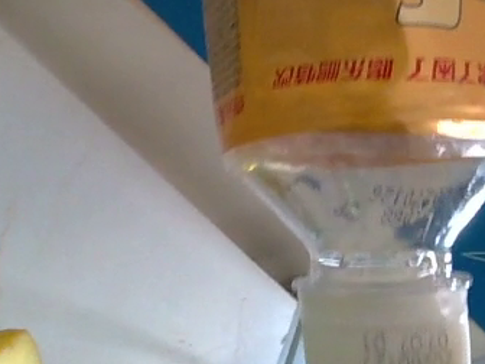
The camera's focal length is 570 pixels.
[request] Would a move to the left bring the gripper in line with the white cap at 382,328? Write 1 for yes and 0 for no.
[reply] 0
